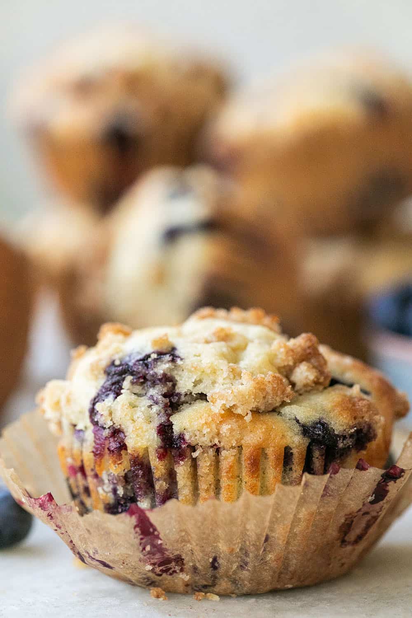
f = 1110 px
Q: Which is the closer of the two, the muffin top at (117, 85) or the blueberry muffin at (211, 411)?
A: The blueberry muffin
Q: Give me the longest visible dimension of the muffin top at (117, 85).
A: 7.6cm
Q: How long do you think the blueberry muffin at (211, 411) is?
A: 6.9cm
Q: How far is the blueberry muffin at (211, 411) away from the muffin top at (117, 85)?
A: 21.8cm
